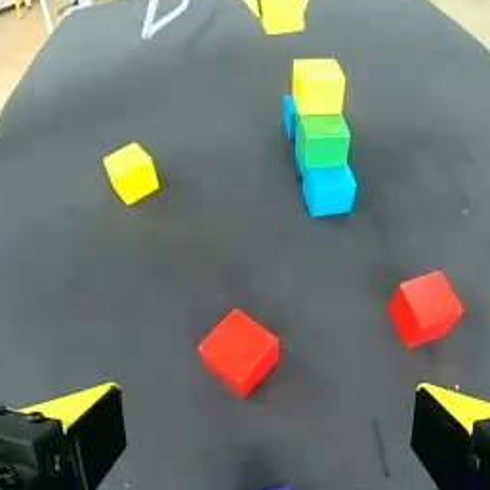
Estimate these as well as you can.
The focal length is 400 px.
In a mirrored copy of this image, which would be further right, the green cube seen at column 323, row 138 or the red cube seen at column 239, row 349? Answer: the red cube
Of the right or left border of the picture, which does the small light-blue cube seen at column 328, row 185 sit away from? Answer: left
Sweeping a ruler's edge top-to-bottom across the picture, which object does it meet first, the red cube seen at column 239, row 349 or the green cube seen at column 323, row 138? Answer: the green cube
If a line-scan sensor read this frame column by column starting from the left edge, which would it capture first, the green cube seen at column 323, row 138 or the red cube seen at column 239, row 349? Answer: the red cube
